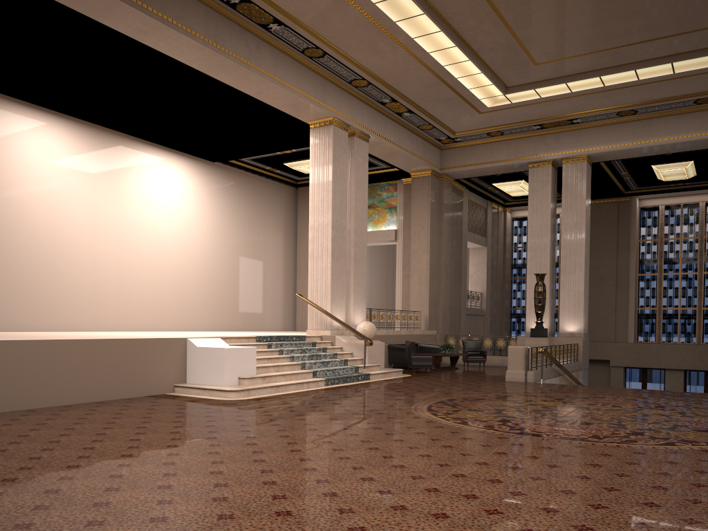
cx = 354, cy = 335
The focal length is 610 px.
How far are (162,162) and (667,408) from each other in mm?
14617

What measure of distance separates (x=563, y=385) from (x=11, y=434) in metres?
10.5

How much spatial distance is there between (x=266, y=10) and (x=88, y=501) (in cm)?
1048

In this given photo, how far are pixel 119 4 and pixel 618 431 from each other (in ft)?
32.3

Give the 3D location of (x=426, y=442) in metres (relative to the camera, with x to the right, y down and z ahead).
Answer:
(0.77, 1.14, 6.46)

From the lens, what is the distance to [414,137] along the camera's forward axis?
1865 centimetres

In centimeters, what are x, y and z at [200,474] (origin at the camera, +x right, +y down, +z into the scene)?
(-125, 114, 497)

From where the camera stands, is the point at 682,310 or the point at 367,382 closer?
the point at 367,382

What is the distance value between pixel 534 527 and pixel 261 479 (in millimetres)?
2149

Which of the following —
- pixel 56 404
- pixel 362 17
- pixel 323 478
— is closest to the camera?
pixel 323 478

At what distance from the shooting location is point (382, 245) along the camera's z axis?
94.6ft

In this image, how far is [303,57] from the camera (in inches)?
539

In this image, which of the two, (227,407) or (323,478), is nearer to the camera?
(323,478)

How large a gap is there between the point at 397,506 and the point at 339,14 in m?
10.8

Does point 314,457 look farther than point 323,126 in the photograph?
No

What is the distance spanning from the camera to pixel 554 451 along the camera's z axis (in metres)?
6.09

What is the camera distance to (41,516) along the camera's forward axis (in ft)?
12.6

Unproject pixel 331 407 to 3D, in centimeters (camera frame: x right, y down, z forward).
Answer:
(-34, 108, 911)

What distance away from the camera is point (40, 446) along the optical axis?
6007 millimetres

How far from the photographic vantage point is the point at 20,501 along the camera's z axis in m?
4.17

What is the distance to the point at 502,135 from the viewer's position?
1908 centimetres

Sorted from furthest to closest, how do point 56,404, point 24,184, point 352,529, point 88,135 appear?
1. point 88,135
2. point 24,184
3. point 56,404
4. point 352,529

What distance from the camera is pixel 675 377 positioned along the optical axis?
74.5ft
